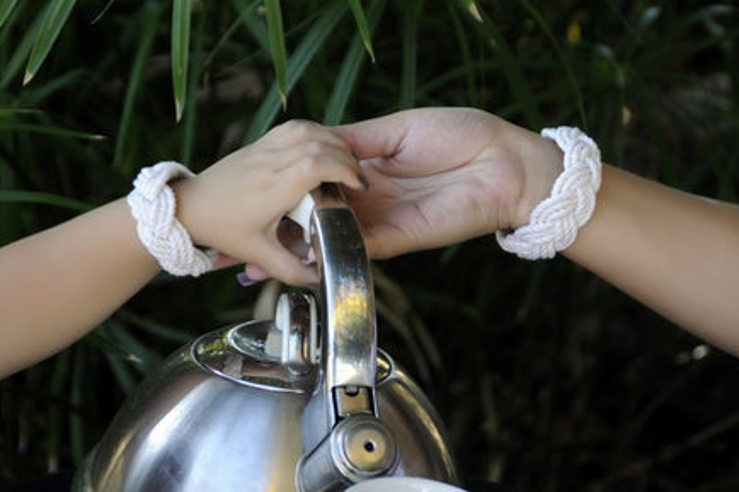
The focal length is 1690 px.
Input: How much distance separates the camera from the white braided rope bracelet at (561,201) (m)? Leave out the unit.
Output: 0.944
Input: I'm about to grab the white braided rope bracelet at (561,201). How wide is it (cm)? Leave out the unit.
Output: 2.5
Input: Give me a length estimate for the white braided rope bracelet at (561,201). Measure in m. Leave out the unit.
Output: 0.075
